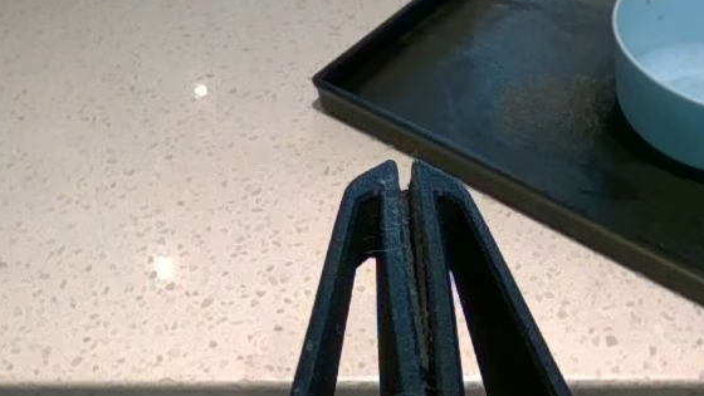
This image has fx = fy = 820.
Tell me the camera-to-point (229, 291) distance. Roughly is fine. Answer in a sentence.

It's roughly 35 centimetres from the lens.

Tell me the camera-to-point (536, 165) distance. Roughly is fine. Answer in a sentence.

It's roughly 39 centimetres from the lens.

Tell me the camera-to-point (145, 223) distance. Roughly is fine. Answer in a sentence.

It's roughly 38 centimetres from the lens.

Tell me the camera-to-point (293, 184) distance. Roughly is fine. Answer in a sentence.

It's roughly 39 centimetres from the lens.

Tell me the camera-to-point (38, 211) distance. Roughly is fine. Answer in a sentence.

It's roughly 38 centimetres from the lens.

